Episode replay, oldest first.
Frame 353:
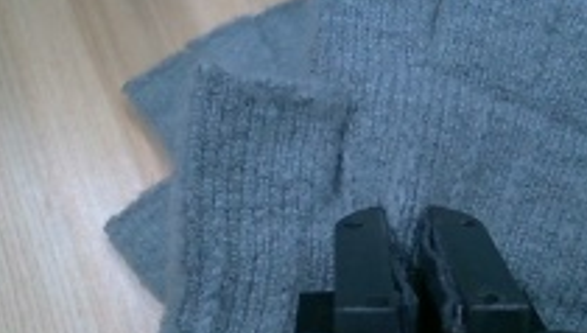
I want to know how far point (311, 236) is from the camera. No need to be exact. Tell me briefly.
Maybe 11 cm.
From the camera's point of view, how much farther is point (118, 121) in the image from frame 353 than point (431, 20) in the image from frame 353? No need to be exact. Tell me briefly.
My estimate is 9 cm.
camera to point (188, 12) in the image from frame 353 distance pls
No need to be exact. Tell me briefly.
Estimated at 22 cm.
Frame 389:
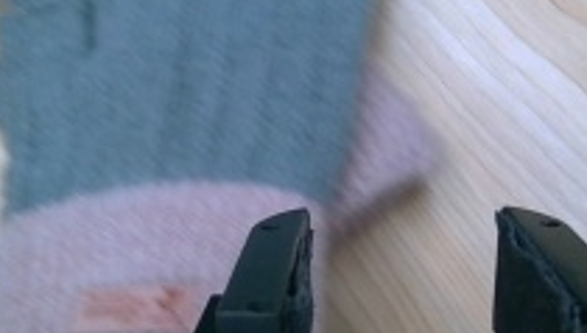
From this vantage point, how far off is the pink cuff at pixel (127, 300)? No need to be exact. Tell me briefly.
About 14 cm from the camera.
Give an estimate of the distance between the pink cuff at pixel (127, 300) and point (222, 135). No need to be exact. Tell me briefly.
I get 4 cm.
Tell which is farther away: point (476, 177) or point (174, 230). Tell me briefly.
The farther one is point (476, 177).
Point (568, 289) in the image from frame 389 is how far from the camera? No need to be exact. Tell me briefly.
7 cm, roughly.
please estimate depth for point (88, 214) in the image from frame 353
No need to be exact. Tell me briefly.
Close to 20 cm.
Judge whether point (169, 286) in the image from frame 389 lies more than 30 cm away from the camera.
No
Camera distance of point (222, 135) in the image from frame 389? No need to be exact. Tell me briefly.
The camera is 15 cm from point (222, 135) in the image from frame 389.
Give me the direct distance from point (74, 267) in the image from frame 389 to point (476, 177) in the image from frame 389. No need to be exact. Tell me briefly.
11 cm
